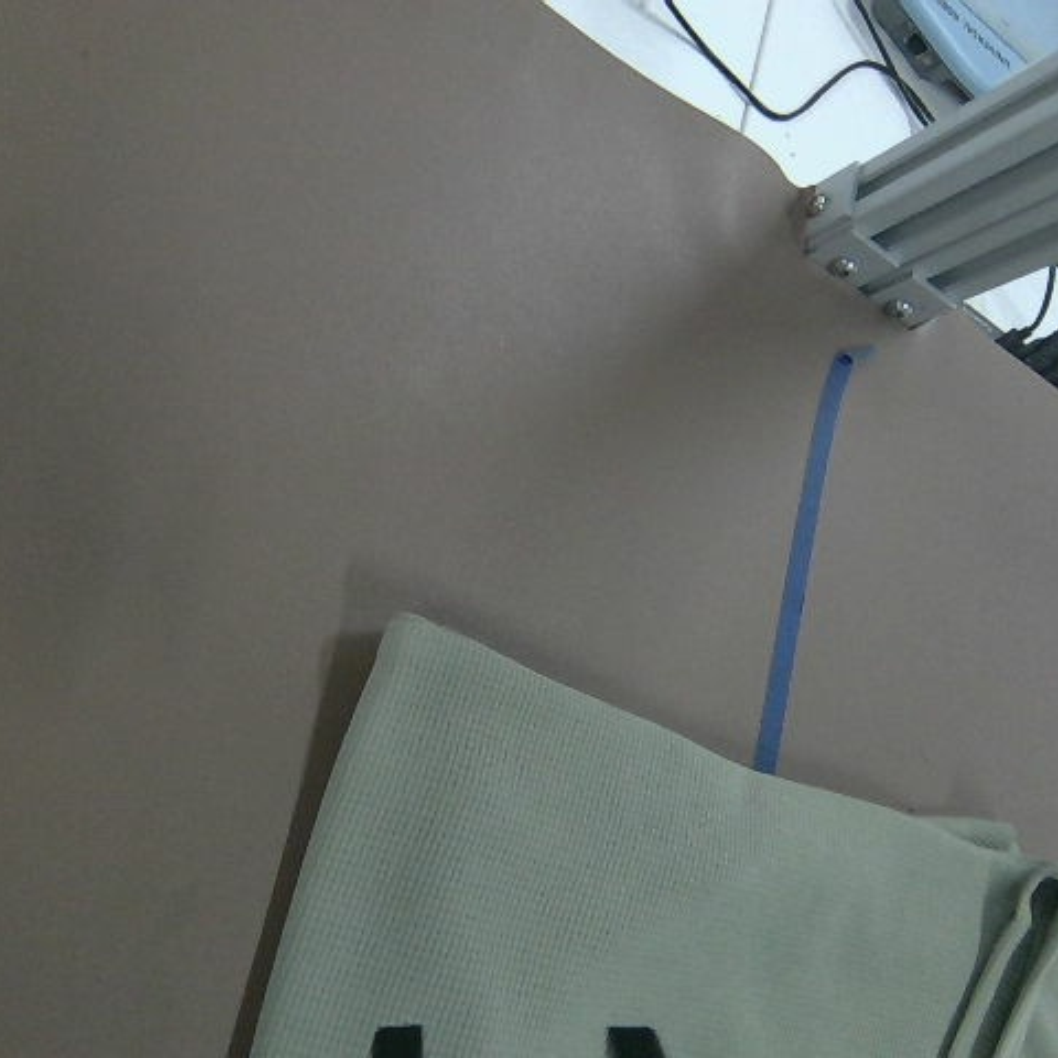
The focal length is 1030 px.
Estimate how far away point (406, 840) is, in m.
0.266
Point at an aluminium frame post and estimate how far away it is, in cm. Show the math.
Pixel: (931, 199)
Edges: (965, 106), (1052, 263)
Apparent size = sqrt((1052 - 965)^2 + (263 - 106)^2) = 179 px
Physical size: about 6.5 cm
Depth = focal length * physical size / apparent size = 1030 * 6.5 / 179 = 37.4 cm
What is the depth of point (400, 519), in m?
0.293
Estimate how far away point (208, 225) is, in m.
0.281
